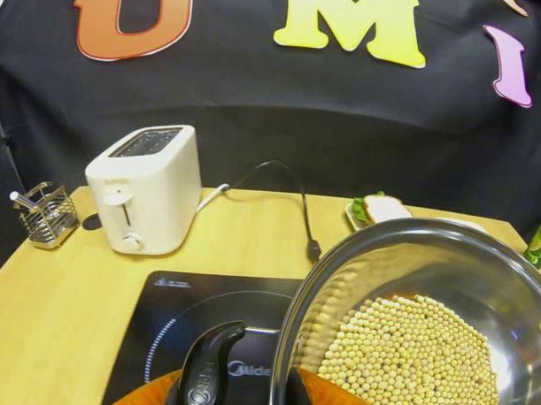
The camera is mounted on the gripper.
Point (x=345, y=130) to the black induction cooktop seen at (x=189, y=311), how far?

A string stretched from point (x=345, y=130) to the black induction cooktop seen at (x=189, y=311) would measure 53.0 centimeters.

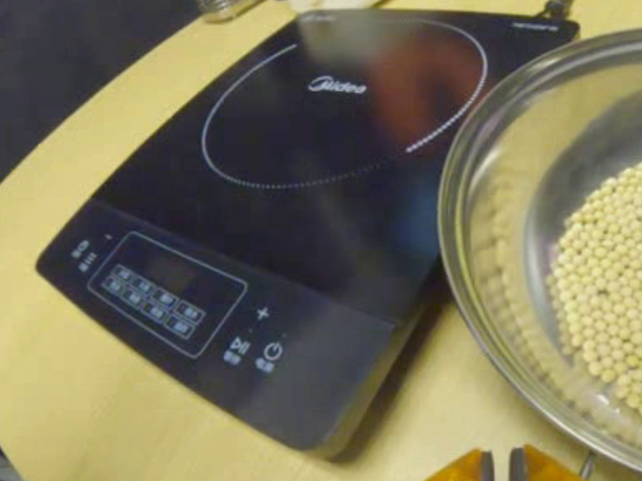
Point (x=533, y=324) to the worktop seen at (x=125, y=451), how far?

A string stretched from point (x=533, y=324) to the worktop seen at (x=125, y=451) would measure 23.0 centimeters.

